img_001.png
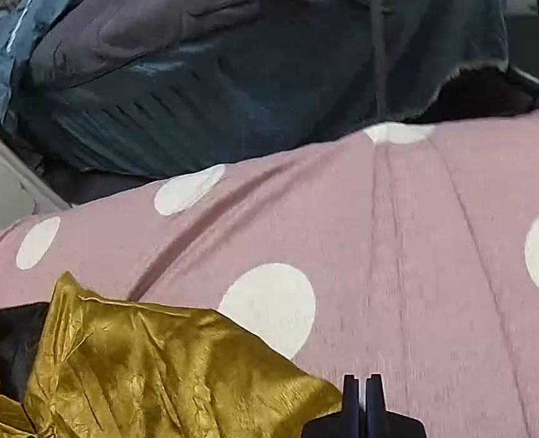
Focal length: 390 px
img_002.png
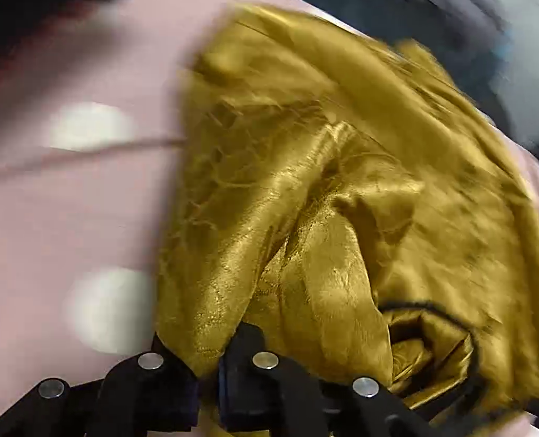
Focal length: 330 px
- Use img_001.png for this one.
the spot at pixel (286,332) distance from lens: 228 mm
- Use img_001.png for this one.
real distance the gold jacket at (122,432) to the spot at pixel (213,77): 676 mm
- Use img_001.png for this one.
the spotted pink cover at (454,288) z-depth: 203 mm
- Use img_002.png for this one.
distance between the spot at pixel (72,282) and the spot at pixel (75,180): 91 mm
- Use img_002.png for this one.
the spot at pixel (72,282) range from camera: 219 mm
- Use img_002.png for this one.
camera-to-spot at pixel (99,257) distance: 234 mm
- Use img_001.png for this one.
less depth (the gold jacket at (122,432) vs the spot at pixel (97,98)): the gold jacket at (122,432)
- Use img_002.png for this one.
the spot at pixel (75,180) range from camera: 244 mm
